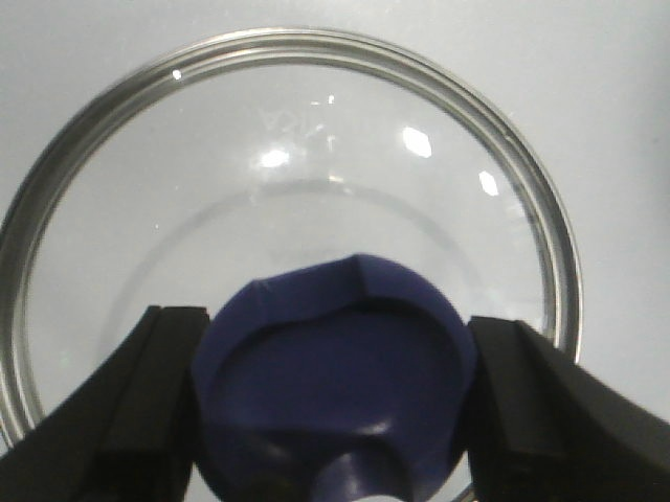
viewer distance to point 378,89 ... 21.2 cm
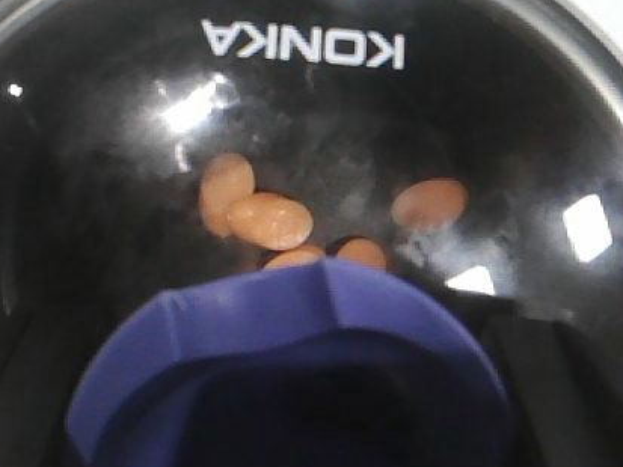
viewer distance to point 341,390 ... 10.0 cm
